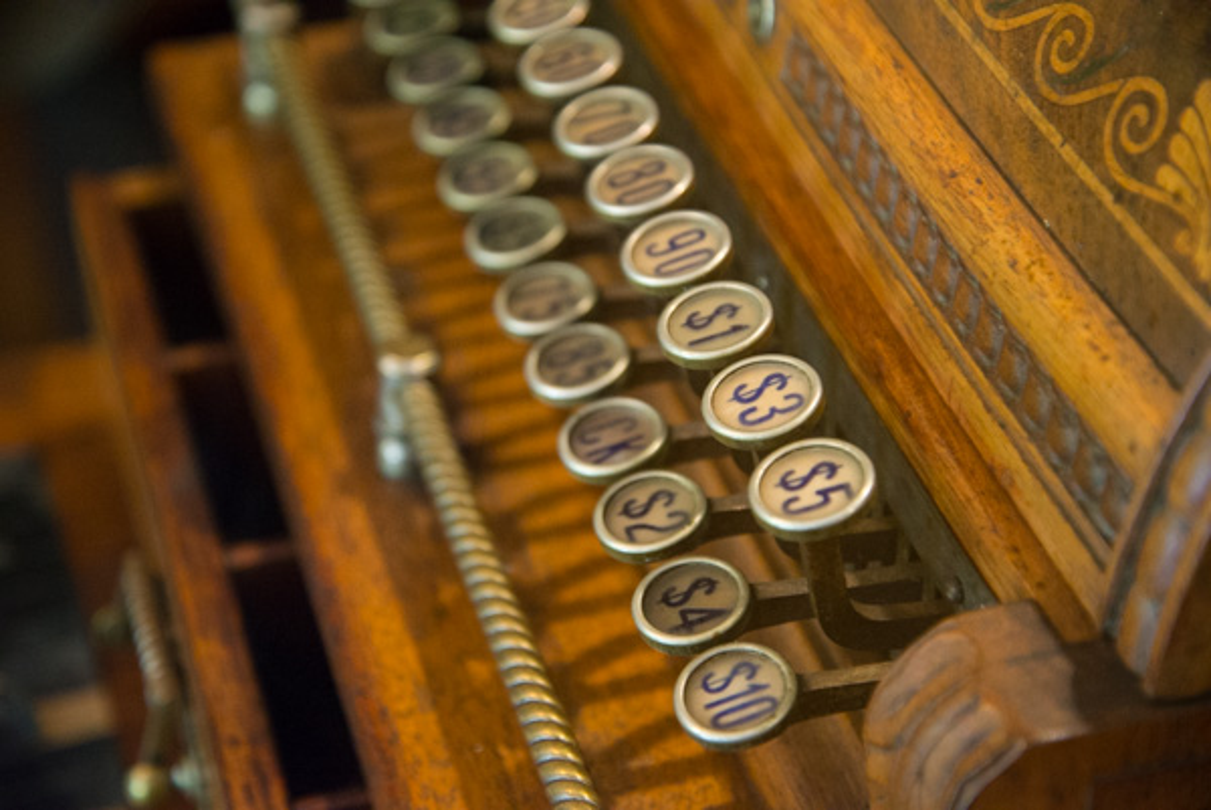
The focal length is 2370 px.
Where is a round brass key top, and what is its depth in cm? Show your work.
Location: (810, 487)
Endpoints: (753, 508), (872, 467)
Apparent size = √((872 − 753)² + (508 − 467)²) = 126 px
Physical size ≈ 2.3 cm
Distance from the camera = focal length × physical size ÷ apparent size = 2370 × 2.3 ÷ 126 = 43.3 cm
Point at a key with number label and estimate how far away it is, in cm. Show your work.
Location: (761, 695)
Endpoints: (673, 703), (881, 679)
Apparent size = √((881 − 673)² + (703 − 679)²) = 209 px
Physical size ≈ 3.8 cm
Distance from the camera = focal length × physical size ÷ apparent size = 2370 × 3.8 ÷ 209 = 43.1 cm
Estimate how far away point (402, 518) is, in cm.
52.3
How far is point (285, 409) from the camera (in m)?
0.550
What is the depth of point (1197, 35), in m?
0.394
